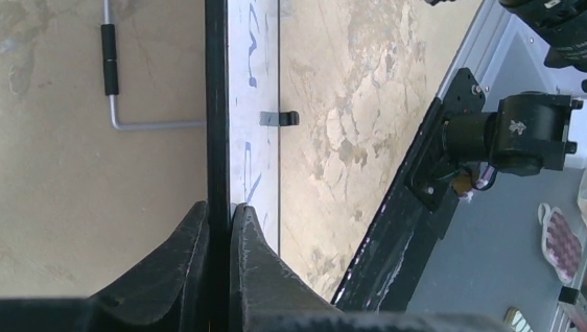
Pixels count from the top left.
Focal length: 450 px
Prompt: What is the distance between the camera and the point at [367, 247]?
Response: Roughly 0.527 m from the viewpoint.

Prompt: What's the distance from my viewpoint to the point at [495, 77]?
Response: Estimated at 0.690 m.

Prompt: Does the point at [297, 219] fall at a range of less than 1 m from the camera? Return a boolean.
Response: True

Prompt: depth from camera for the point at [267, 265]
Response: Looks like 0.093 m.

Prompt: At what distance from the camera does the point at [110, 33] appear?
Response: It's roughly 0.319 m from the lens.

